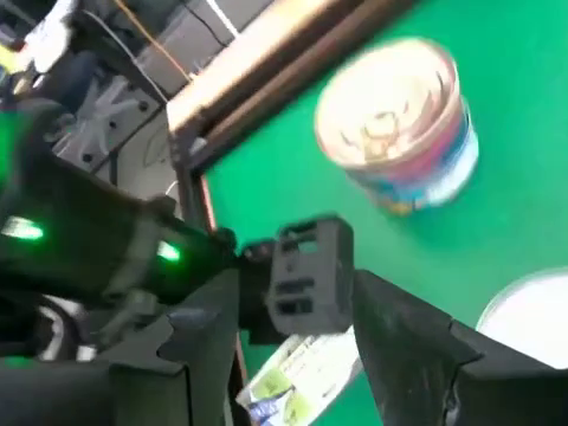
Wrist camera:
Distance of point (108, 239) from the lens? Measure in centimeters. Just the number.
15
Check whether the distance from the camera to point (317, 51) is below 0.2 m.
No
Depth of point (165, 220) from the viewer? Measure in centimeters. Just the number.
18
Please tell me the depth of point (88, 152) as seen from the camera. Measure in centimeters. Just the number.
237
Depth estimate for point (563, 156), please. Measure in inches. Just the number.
9
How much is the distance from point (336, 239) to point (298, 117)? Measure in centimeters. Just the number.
22
